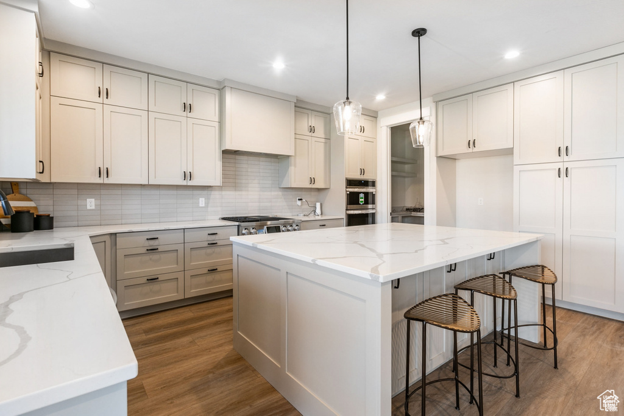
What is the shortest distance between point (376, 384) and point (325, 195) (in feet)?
12.2

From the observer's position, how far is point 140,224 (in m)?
3.31

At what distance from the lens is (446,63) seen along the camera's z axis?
3.19 m

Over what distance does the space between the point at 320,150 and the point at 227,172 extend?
1422 mm

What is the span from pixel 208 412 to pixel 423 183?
4.96 m

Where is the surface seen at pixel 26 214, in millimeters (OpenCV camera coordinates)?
(-2297, 49, 2551)

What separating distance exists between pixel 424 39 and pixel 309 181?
2.37 meters

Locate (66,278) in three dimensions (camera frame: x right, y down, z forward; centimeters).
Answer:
(-91, 26, 118)

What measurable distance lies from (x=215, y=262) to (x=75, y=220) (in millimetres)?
1381

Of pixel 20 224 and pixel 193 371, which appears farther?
pixel 20 224

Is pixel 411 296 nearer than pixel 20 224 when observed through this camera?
Yes

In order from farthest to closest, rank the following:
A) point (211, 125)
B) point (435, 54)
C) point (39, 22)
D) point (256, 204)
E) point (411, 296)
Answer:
point (256, 204)
point (211, 125)
point (435, 54)
point (39, 22)
point (411, 296)

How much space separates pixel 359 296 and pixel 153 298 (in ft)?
8.13

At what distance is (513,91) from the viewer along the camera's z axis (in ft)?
11.5

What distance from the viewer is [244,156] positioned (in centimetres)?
416

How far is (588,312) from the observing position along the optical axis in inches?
122

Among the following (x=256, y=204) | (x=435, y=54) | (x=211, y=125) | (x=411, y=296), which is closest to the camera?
(x=411, y=296)

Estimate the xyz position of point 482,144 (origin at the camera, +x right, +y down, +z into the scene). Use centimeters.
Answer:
(202, -75, 377)

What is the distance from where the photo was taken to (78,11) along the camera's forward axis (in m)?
2.30

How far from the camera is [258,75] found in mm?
3479

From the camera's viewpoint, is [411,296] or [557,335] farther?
[557,335]

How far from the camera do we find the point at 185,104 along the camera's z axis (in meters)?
3.46

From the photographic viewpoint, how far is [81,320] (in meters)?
0.77
